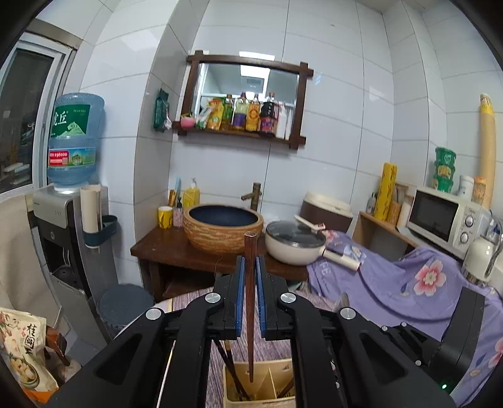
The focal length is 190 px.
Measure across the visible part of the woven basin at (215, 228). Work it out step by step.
Actual size: about 34.4 cm
Opposite edges: (184, 228), (262, 228)
Size in pixels = 262 - 184 = 78 px
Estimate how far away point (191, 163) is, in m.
1.092
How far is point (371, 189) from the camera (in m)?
1.164
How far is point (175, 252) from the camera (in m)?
0.779
